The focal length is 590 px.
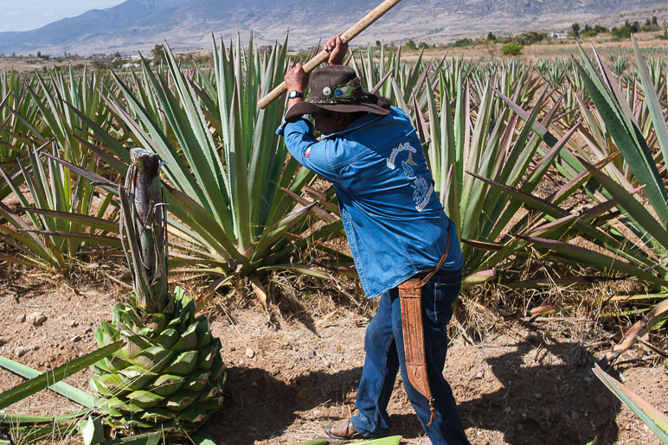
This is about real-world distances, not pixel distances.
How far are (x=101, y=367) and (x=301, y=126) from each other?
3.99 ft

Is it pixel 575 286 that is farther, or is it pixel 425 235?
pixel 575 286

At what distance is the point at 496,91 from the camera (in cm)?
307

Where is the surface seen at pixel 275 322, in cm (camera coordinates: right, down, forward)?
(-31, 52, 308)

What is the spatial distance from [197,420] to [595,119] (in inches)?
144

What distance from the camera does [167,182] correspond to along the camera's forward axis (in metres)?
3.41

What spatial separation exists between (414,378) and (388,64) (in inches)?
150

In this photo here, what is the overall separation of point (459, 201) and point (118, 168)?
66.9 inches

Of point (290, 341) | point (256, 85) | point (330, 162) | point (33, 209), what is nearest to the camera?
point (330, 162)

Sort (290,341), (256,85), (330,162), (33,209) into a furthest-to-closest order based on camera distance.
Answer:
1. (256,85)
2. (290,341)
3. (33,209)
4. (330,162)

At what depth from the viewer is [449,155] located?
3.06 meters

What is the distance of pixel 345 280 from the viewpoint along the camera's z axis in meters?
3.25

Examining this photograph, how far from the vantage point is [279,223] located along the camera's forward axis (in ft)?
9.65

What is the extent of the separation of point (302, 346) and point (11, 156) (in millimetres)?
4002

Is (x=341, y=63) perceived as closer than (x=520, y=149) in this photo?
Yes

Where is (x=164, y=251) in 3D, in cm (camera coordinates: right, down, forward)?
(-63, 11, 217)

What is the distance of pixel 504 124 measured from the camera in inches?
129

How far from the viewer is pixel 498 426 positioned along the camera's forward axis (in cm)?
274

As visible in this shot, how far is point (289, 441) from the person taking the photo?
100 inches

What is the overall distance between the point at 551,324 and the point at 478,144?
98 centimetres

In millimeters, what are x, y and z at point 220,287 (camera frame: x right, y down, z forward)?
(-629, 357, 3251)

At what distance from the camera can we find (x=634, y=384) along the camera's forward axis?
2.76 meters
